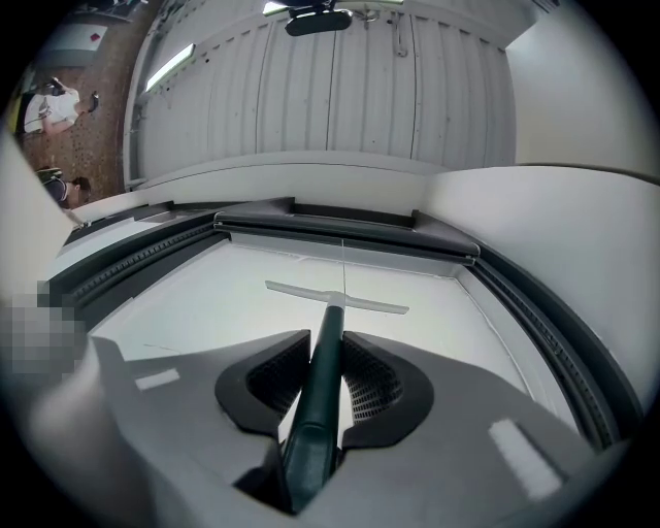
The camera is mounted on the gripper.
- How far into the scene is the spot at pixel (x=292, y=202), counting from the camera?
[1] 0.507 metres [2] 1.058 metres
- [2]
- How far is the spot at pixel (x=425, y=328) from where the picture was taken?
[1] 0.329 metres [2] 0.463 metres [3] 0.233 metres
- [3]
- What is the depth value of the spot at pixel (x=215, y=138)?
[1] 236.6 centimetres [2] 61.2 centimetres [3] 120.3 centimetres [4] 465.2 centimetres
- [3]
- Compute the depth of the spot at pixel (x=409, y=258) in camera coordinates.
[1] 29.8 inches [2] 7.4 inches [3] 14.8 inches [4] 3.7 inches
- [3]
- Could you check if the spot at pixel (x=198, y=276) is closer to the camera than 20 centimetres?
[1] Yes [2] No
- [2]
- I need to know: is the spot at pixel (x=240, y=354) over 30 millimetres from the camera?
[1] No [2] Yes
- [2]
